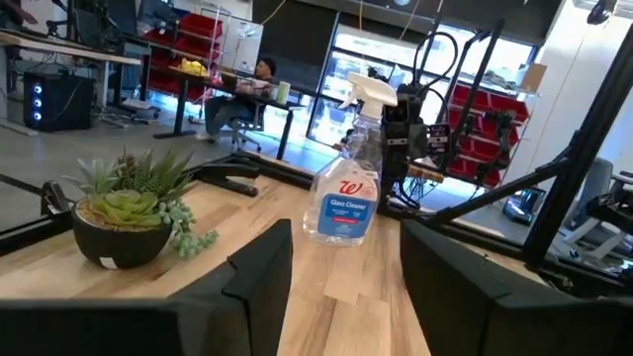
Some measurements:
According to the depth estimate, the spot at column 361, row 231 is 0.5 meters from the camera.
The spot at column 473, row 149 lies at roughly 3.3 meters from the camera.
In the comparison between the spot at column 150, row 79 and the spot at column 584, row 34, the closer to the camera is the spot at column 584, row 34.
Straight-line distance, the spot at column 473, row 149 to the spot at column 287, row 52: 2.4 meters.
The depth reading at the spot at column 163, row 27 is 4.0 meters.
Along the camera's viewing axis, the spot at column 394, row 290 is 0.4 meters out.
